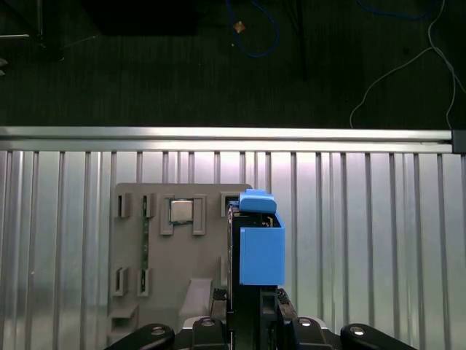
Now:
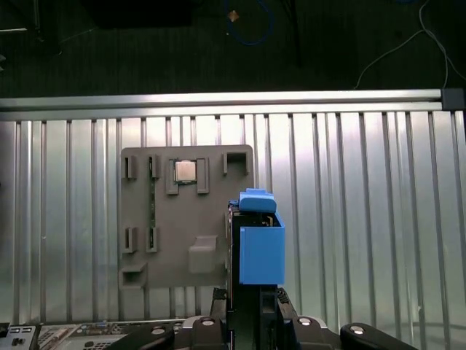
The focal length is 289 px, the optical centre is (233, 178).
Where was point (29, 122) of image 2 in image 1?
[21, 152]
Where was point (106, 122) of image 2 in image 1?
[101, 154]
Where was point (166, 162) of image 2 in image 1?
[161, 201]
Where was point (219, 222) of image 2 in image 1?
[215, 264]
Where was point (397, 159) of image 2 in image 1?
[403, 203]
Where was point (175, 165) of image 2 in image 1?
[171, 205]
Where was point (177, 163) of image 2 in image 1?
[173, 202]
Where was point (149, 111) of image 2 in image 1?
[146, 144]
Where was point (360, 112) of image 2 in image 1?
[367, 153]
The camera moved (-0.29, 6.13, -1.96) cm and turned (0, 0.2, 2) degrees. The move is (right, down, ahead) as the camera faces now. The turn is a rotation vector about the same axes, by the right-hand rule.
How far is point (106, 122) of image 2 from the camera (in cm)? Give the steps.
In image 1: (101, 154)
Lens distortion: small
Corrected for the turn = (101, 154) rotated by (0, -0.2, -2) degrees = (99, 159)
Parallax in y = 159 - 122 = 37 px
Pixels from centre = 159 - 178 = -19 px
Depth = (focal length · move down - pixels from centre · move ahead) / parallax = (289 · 6.13 - (-19) · (-1.96)) / 37 = (1771.57 - 37.24) / 37 = 1734.33 / 37 = 46.9 cm
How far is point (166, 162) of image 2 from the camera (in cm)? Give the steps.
In image 1: (161, 201)
Lens distortion: small
Corrected for the turn = (161, 201) rotated by (0, -0.2, -2) degrees = (161, 204)
Parallax in y = 204 - 162 = 42 px
Pixels from centre = 204 - 178 = 26 px
Depth = (focal length · move down - pixels from centre · move ahead) / parallax = (289 · 6.13 - 26 · (-1.96)) / 42 = (1771.57 - (-50.96)) / 42 = 1822.53 / 42 = 43.4 cm
